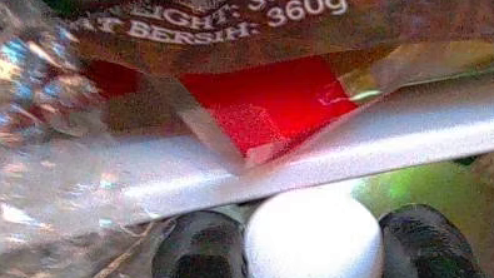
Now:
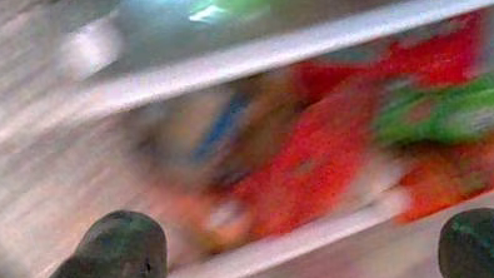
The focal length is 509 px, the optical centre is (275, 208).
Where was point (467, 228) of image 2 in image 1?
on the gripper
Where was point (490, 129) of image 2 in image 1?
out of view
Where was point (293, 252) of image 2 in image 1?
out of view
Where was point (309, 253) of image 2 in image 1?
out of view
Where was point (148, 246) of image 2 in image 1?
on the gripper
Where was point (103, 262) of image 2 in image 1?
on the gripper
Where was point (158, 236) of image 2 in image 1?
on the gripper
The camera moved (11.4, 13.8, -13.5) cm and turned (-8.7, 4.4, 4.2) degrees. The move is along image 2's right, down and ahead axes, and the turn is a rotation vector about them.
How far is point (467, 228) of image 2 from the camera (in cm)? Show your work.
In image 1: it moves with the camera, so can't triangulate
Depth by eye ≈ 9.2 cm
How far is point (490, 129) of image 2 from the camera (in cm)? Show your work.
In image 1: out of view, so can't triangulate
Depth by eye ≈ 51.8 cm
